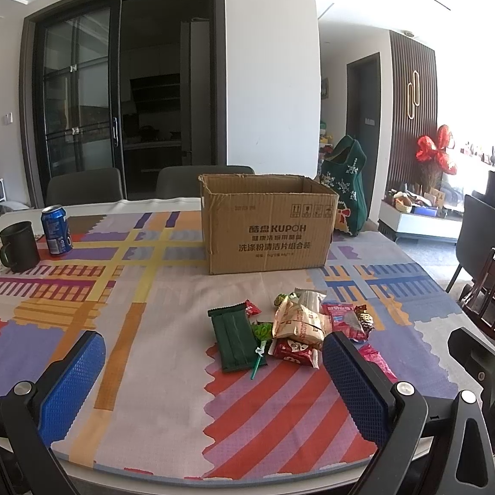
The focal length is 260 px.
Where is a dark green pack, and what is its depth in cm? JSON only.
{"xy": [234, 338], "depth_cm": 30.6}
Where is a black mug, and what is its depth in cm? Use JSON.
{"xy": [19, 246], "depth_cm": 45.9}
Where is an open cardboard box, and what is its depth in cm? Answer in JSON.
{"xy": [268, 228], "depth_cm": 42.9}
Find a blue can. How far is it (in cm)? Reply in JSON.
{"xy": [56, 229], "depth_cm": 51.2}
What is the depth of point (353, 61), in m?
2.387
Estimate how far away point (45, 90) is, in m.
1.396
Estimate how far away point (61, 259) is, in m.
0.529
